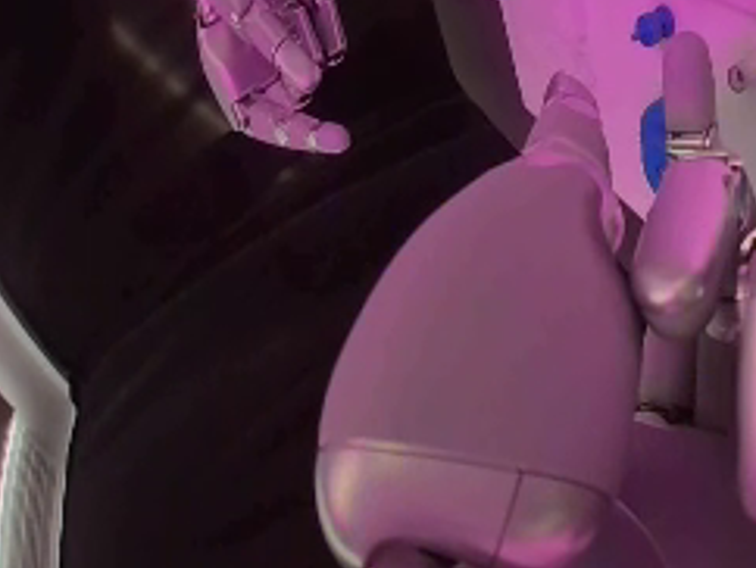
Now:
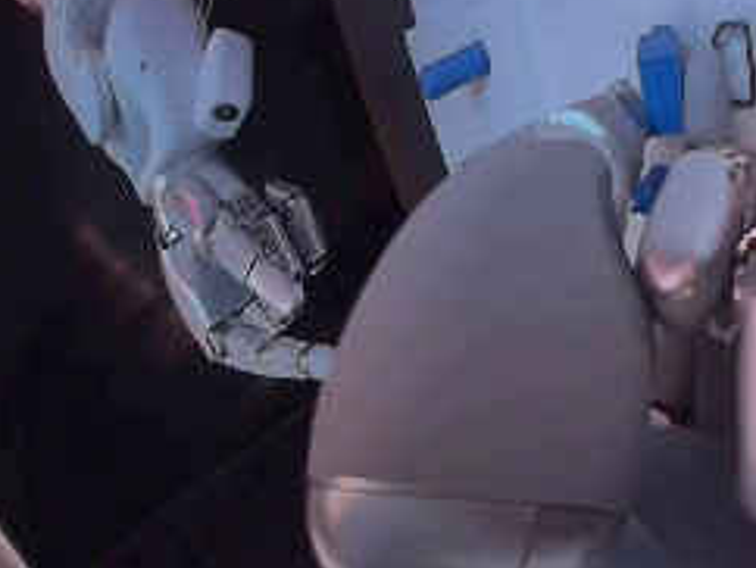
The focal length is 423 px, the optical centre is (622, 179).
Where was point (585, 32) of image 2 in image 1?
out of view
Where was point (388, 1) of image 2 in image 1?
out of view
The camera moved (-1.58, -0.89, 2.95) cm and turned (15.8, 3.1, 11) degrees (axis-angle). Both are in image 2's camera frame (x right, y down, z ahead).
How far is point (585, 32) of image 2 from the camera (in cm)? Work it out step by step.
Match in image 1: out of view, so can't triangulate
Depth ≈ 17.5 cm
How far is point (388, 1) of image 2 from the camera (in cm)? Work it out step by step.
Match in image 1: out of view, so can't triangulate
Depth ≈ 32.0 cm
